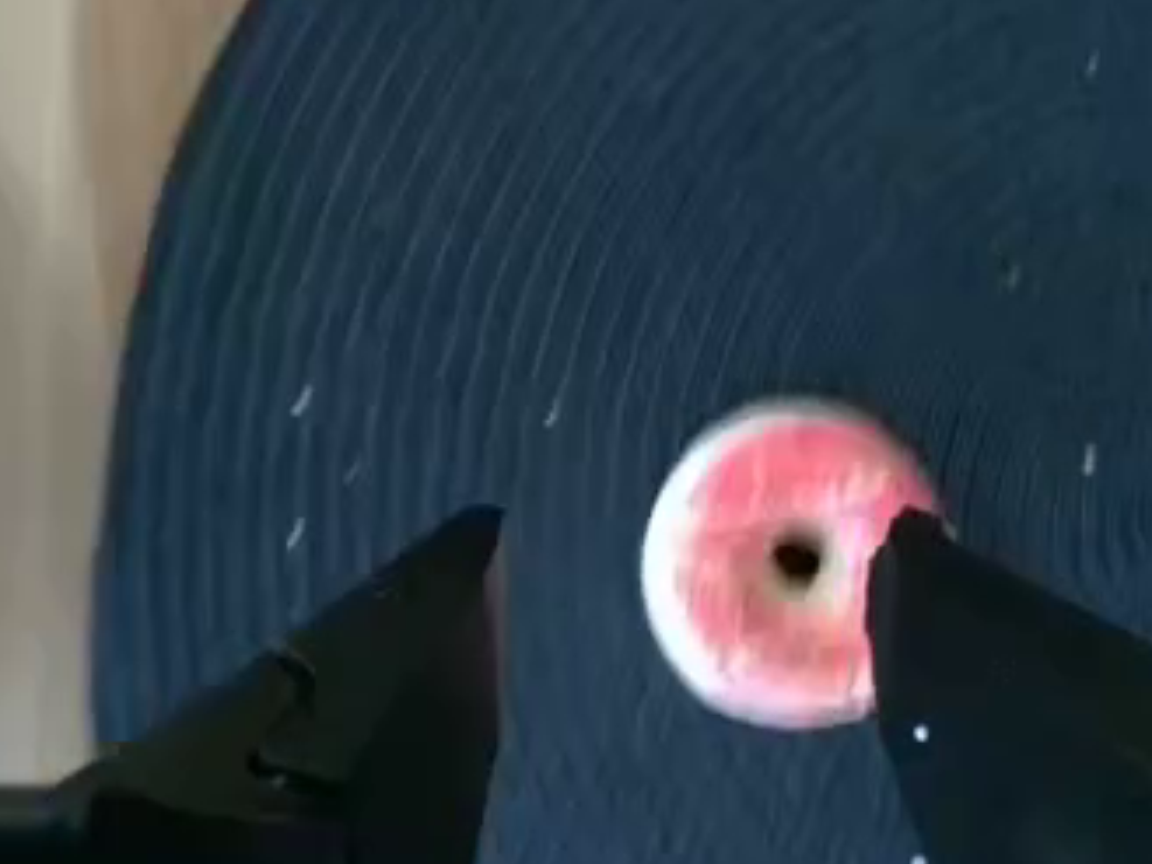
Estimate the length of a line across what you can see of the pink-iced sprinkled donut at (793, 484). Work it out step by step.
Real size ≈ 4.3 cm
Edge pixels: (730, 717), (823, 409)
Apparent size = √((823 - 730)² + (717 - 409)²) = 322 px
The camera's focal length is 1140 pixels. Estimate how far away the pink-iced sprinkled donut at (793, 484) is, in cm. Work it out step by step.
Depth = focal length × real size / apparent size = 1140 × 4.3 / 322 = 15.2 cm
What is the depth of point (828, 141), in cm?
17.4
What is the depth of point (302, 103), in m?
0.177
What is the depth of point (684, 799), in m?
0.178
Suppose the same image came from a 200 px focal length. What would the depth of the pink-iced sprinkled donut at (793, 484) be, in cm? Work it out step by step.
Depth = focal length × real size / apparent size = 200 × 4.3 / 322 = 2.7 cm
